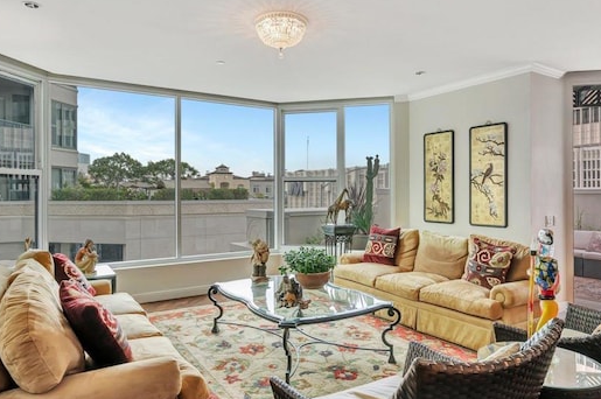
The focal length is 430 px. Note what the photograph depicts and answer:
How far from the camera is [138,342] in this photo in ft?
8.17

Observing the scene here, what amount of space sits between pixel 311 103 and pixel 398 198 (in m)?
1.88

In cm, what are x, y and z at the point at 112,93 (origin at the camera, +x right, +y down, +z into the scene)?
(-228, -128, 518)

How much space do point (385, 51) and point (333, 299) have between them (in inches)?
89.9

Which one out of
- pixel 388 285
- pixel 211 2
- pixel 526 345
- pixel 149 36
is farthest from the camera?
pixel 388 285

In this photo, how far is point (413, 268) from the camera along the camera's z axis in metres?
4.73

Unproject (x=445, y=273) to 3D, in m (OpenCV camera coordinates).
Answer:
(1.48, 0.76, 4.37)

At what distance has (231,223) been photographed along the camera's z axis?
6.04 metres

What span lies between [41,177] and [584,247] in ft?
25.1

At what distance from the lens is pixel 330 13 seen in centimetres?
308

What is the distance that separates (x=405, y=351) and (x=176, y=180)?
360 cm

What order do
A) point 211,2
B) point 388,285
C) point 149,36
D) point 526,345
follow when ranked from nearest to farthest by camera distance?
point 526,345 < point 211,2 < point 149,36 < point 388,285

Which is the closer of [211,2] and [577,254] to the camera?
[211,2]

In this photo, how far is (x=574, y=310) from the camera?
2.53 m

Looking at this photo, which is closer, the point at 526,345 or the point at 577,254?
the point at 526,345

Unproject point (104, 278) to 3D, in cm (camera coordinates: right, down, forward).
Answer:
(-187, 75, 406)

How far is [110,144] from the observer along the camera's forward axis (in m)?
5.17

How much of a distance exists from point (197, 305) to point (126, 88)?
275 centimetres

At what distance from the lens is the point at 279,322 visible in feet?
9.55

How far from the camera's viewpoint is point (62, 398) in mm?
1558

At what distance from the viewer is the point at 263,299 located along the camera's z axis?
3.51 m

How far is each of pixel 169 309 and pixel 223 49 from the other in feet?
9.52

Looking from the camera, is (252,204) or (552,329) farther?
(252,204)
